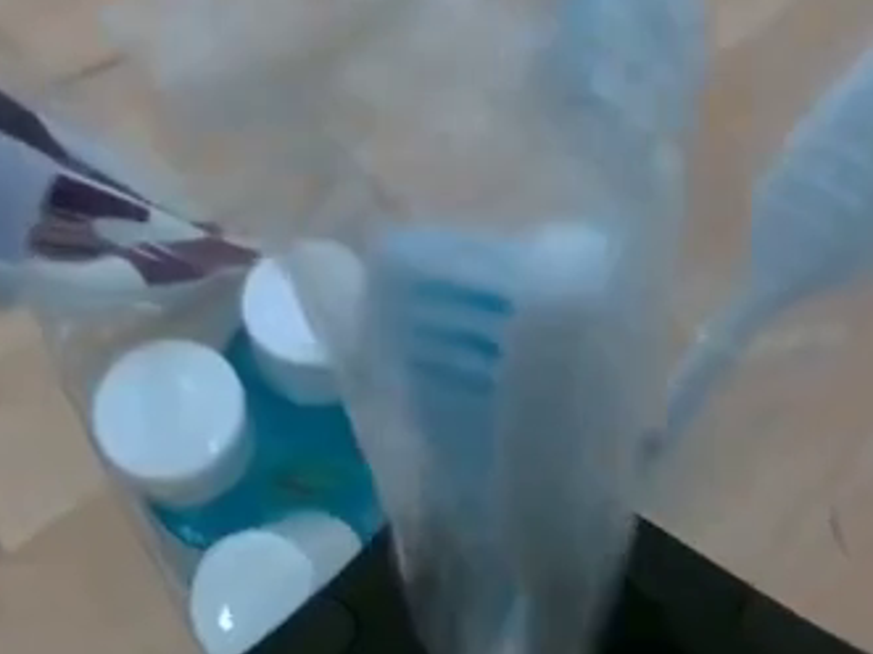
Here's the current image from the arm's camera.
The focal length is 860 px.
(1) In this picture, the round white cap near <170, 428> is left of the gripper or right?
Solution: left
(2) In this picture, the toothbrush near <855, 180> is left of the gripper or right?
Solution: right
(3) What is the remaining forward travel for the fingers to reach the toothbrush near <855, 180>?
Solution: 18.0 centimeters
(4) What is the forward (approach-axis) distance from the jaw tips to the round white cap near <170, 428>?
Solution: 1.9 centimeters
